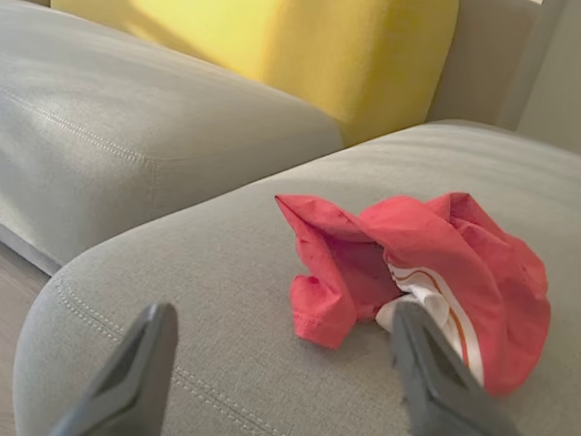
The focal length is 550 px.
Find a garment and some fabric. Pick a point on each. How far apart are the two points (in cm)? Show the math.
Garment: at (427, 252), depth ≈ 36.3 cm
Fabric: at (308, 2), depth ≈ 107.4 cm
Difference in the image plane ≈ 49.9 cm
Depth difference = 107.4 − 36.3 = 71.1 cm
Distance = √(difference in the image plane² + depth difference²) = √(49.9² + 71.1²) = 86.9 cm
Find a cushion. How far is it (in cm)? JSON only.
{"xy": [72, 130], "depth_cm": 77.7}
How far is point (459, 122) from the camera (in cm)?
112.9
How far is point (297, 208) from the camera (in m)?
0.41
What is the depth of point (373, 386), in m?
0.38
